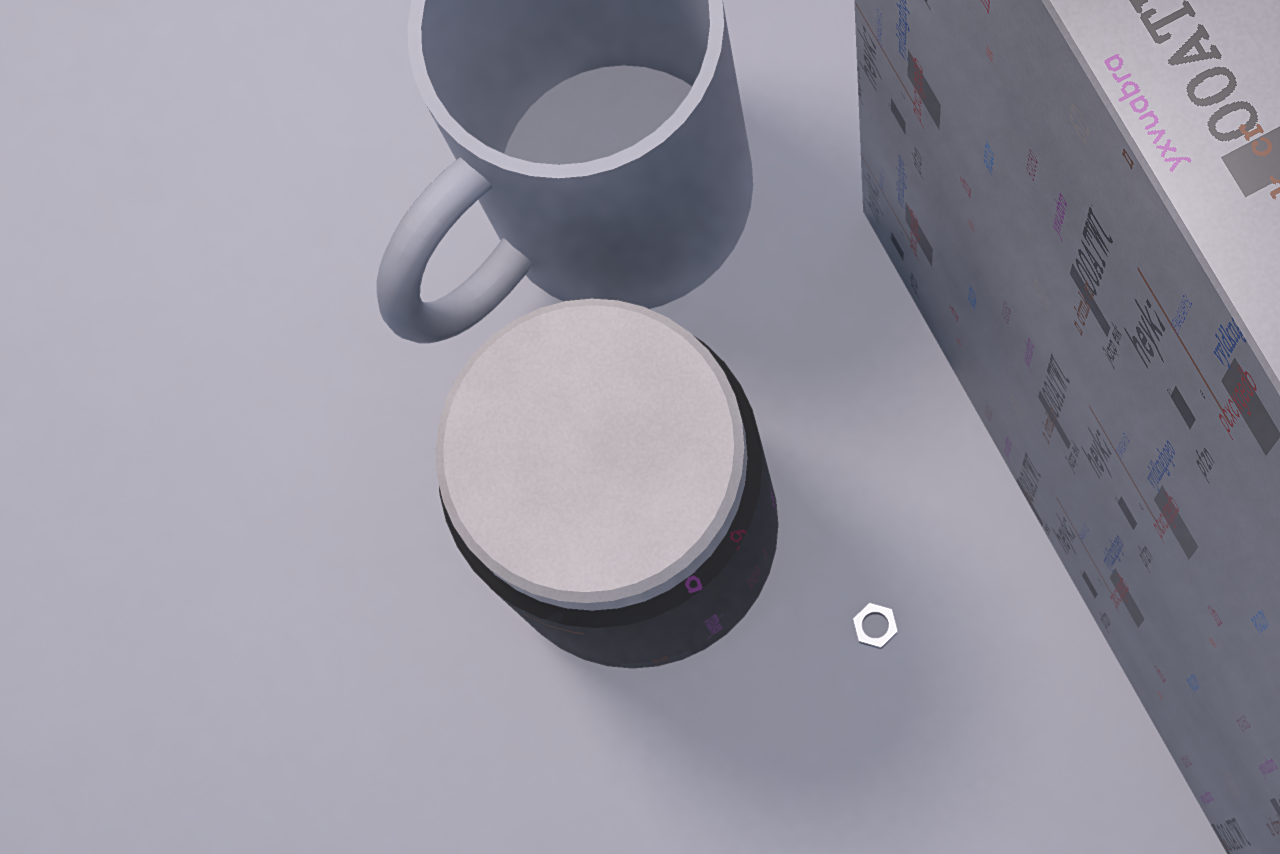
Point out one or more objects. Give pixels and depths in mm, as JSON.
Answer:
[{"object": "nut", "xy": [871, 611], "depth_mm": 594}]

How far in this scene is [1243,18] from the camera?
0.34 metres

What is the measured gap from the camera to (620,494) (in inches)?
20.01

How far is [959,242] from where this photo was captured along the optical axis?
50.8cm

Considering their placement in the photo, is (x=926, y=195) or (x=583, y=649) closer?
(x=926, y=195)

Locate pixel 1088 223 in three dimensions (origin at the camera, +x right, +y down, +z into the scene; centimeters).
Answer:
(7.1, -3.2, 38.6)

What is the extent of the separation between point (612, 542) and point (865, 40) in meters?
0.12

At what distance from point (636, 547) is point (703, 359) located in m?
0.04

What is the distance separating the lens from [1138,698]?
0.59m

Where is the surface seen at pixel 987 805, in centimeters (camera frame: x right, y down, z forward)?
(8.4, 9.2, 58.6)

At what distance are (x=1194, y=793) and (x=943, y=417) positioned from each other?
110 millimetres

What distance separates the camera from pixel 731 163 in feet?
1.88

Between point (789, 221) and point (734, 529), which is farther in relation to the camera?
point (789, 221)

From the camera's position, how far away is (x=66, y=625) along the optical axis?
2.033 ft

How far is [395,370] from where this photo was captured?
625 millimetres

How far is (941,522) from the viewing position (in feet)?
1.98

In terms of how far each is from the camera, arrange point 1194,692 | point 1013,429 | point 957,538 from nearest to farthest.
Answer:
point 1194,692 → point 1013,429 → point 957,538

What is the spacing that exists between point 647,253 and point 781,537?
0.269 ft
